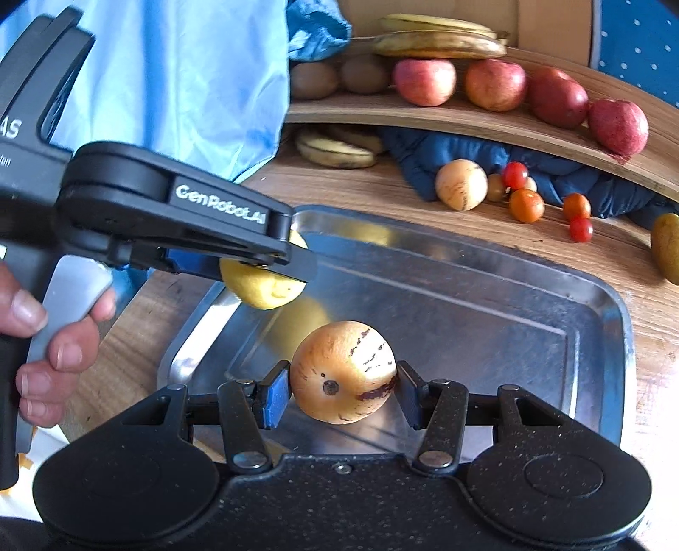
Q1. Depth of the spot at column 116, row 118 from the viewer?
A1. Maybe 20.9 cm.

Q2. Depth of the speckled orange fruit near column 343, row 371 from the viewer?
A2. Maybe 12.0 cm.

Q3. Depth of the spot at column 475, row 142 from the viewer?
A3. Maybe 26.1 cm.

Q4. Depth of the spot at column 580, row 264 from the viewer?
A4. Maybe 21.4 cm.

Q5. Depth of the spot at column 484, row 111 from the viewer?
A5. Maybe 26.5 cm.

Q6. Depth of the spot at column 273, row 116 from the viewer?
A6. Maybe 31.3 cm.

